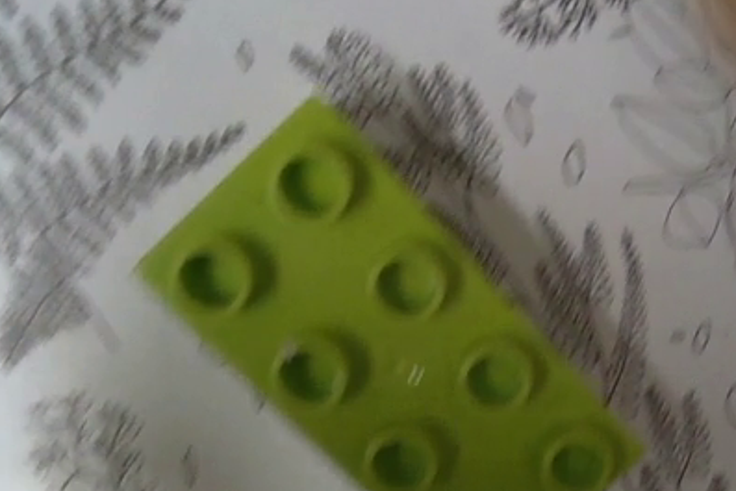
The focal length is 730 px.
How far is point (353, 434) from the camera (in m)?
0.092
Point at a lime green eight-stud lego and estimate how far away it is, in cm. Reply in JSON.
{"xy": [390, 364], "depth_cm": 9.0}
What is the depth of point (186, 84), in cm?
10.0
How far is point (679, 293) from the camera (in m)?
0.113
